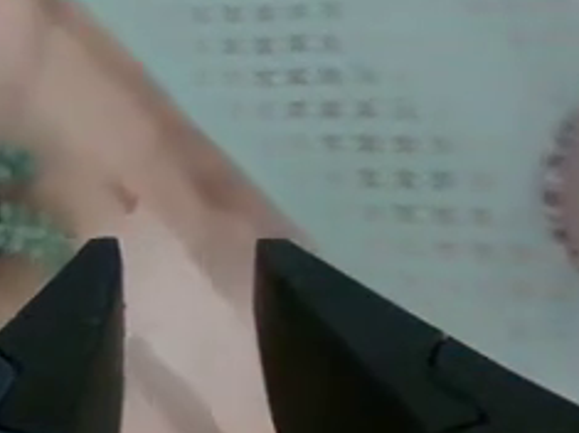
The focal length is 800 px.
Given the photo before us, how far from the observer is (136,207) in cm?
41.5

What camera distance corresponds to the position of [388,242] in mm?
343

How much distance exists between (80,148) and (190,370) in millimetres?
129

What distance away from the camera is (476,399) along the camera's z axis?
0.071 meters

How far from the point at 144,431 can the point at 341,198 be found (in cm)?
16.3

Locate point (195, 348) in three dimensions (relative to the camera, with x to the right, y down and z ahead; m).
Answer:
(-0.049, 0.066, 0.412)

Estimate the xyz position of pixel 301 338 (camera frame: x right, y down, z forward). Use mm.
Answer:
(1, 13, 89)

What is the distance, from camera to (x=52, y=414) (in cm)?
6.1

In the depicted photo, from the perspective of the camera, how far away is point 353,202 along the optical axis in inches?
13.73

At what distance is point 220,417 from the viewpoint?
411 mm

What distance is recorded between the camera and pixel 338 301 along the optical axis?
0.090 m

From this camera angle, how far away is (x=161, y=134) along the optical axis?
41.5 cm

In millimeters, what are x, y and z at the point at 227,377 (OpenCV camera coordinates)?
(-32, 80, 411)

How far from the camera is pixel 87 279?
0.089 metres
